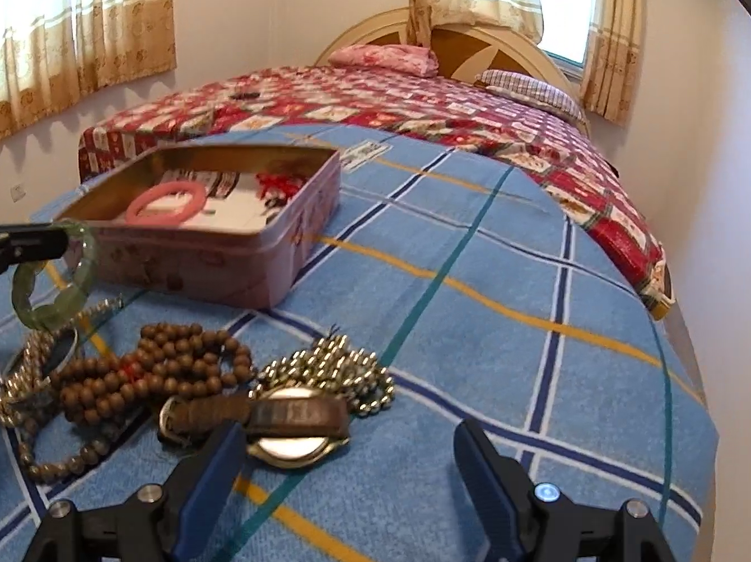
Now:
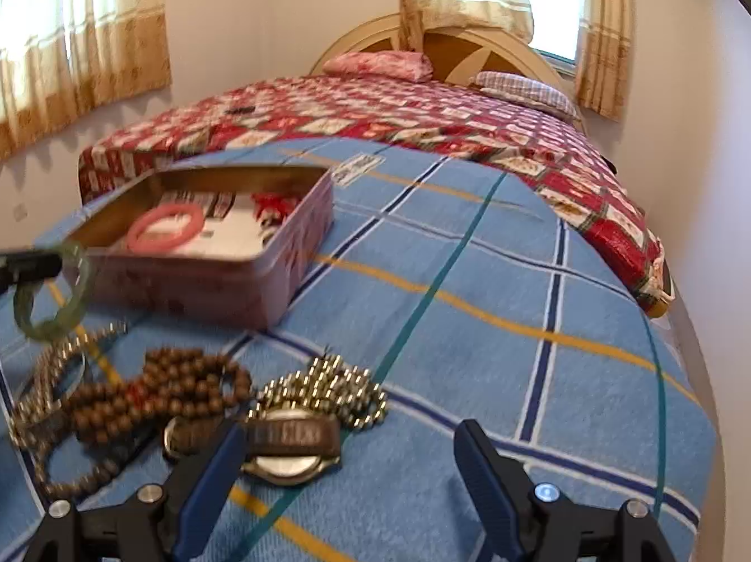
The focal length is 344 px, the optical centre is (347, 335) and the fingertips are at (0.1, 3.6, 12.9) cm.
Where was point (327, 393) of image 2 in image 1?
[333, 373]
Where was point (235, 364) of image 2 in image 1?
[235, 342]
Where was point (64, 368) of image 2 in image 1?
[56, 343]
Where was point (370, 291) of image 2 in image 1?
[377, 274]
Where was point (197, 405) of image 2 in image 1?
[195, 383]
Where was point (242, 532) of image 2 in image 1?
[238, 520]
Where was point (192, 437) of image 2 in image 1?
[190, 416]
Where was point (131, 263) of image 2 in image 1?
[130, 236]
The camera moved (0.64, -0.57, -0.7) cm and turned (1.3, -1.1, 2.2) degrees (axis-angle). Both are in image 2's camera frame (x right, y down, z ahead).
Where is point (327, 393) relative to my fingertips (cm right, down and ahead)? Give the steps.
Match in image 1: (333, 373)
Lens distortion: small
Corrected for the turn = (333, 373) rotated by (-1.3, 1.1, -2.2) degrees = (341, 381)
Disparity in x = 341 − 327 = 14 px
Pixels from centre = 341 − 347 = -6 px
Depth = (focal length × move right − pixels from centre × move ahead) / disparity = (344 × 0.64 − (-6) × (-0.7)) / 14 = (220.16 − 4.2) / 14 = 215.96 / 14 = 15.4 cm
Right of the camera = (x − centre x) × depth / focal length = (327 − 347) × 15.4 / 344 = -0.9 cm
Down from the camera = (y − centre y) × depth / focal length = (393 − 335) × 15.4 / 344 = 2.6 cm
Offset = (right, down, depth) − fingertips = (-0.9, 2.6, 15.4) − (0.1, 3.6, 12.9) = (-1.0, -1.0, 2.5) cm
Would the fingertips close on that exact spot? no
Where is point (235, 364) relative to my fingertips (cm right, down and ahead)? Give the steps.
Match in image 1: (235, 342)
Lens distortion: too large to triangulate
Depth ≈ 16.8 cm
Right of the camera ≈ -5.7 cm
Down from the camera ≈ 1.5 cm
Offset = (right, down, depth) − fingertips = (-5.7, 1.5, 16.8) − (0.1, 3.6, 12.9) = (-5.8, -2.1, 3.9) cm
Would the fingertips close on that exact spot? no
